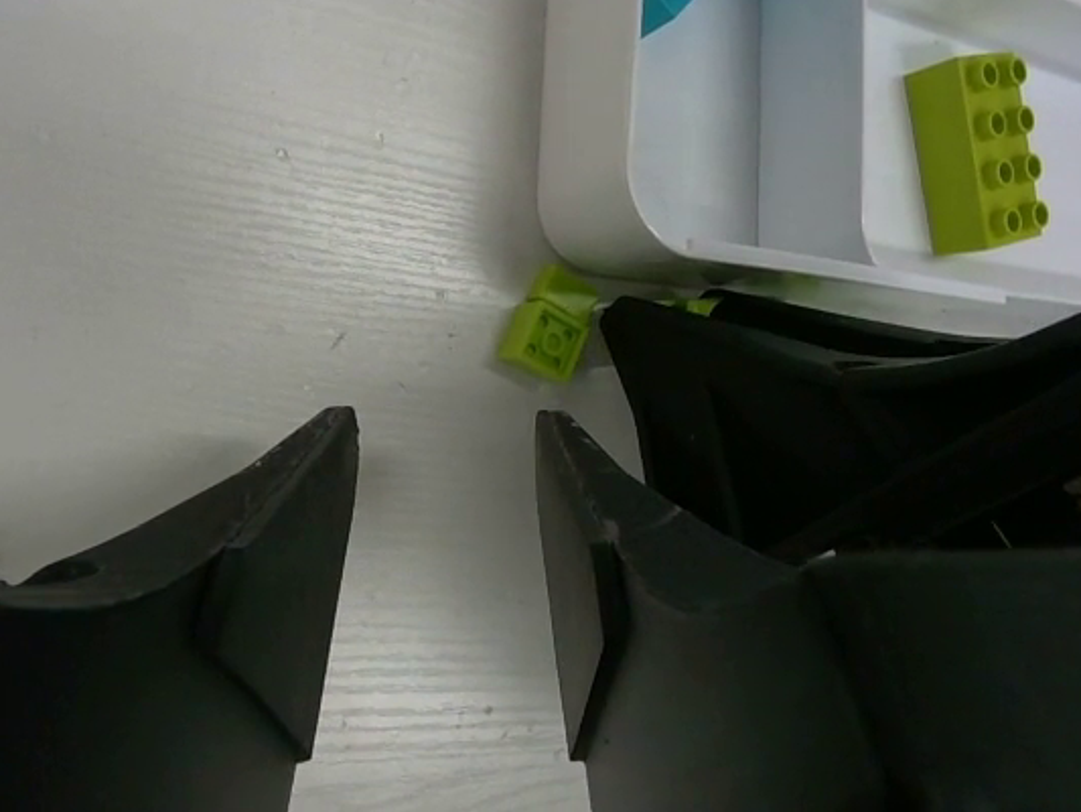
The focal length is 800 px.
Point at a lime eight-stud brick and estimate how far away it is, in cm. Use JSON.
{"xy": [972, 120], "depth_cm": 25.3}
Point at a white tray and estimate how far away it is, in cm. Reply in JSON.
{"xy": [670, 116], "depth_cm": 22.7}
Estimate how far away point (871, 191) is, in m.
0.261
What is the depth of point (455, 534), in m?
0.198
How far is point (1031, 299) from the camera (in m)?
0.237
